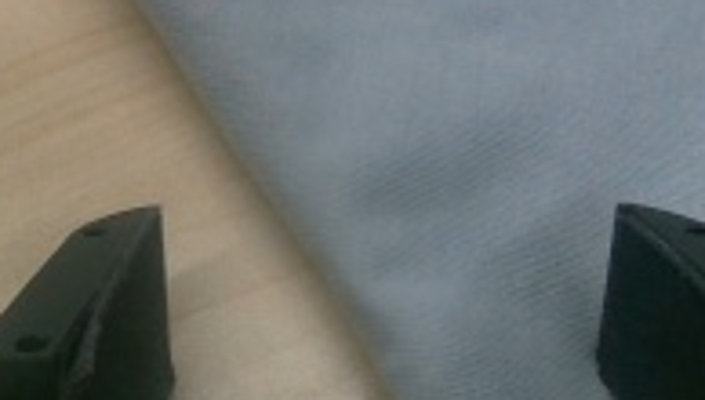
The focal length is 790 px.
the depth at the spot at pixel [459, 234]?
3.7in
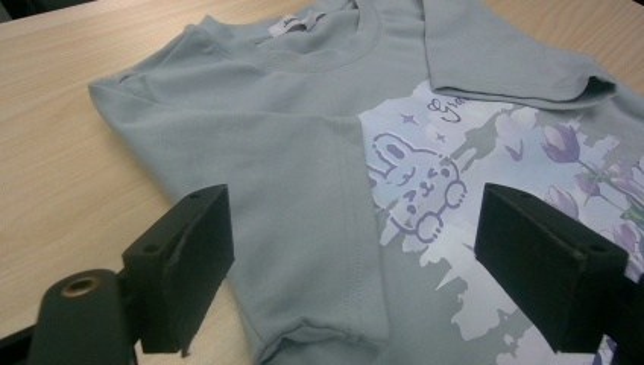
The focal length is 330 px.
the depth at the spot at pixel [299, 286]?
6.0in
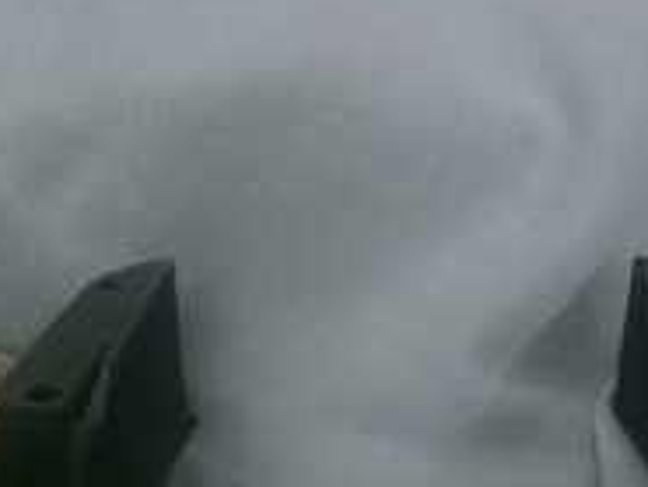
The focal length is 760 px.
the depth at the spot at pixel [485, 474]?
3.5in
